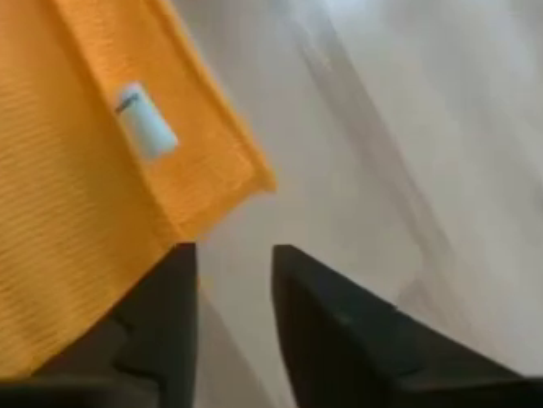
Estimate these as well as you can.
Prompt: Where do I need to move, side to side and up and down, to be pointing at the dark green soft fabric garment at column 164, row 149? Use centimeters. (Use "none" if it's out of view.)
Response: none

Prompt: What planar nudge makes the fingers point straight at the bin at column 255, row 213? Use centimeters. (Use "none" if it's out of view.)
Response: none

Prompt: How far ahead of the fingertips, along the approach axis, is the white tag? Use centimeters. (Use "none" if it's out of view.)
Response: Approx. 3.6 centimeters.

